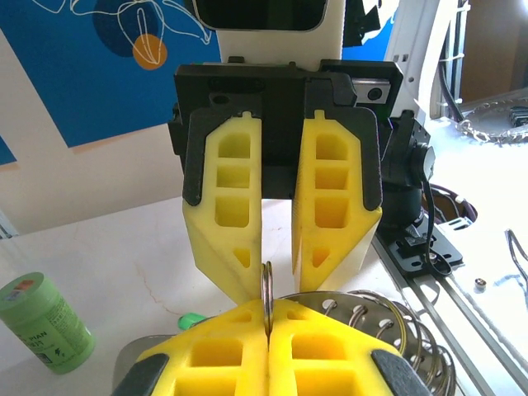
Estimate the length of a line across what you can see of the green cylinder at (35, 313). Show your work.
Real size ≈ 11.5 cm
Edge pixels: (11, 282), (77, 366)
Size in the image = √((77 - 11)² + (366 - 282)²) = 107 px
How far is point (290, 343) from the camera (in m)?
0.07
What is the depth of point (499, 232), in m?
0.39
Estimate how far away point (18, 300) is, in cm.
30.3
